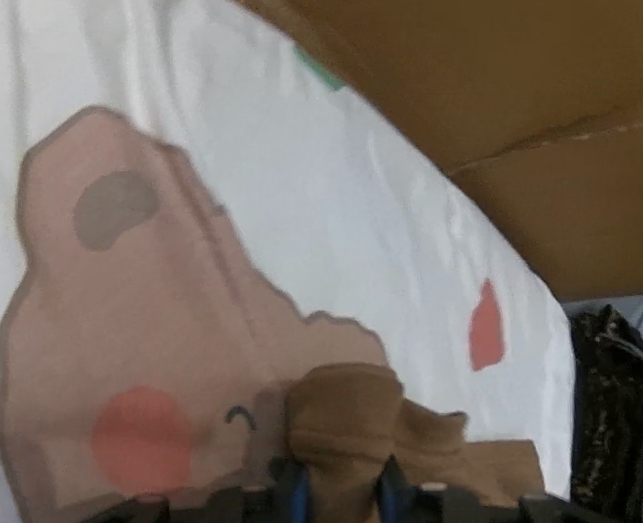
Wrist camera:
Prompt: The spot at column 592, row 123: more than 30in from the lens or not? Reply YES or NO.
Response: NO

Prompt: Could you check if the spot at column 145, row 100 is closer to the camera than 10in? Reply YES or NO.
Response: YES

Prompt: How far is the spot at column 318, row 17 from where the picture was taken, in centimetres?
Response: 28.0

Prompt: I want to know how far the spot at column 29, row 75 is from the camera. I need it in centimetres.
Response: 11.7

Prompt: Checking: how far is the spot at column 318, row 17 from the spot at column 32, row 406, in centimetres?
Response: 27.4

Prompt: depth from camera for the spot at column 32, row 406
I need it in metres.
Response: 0.098

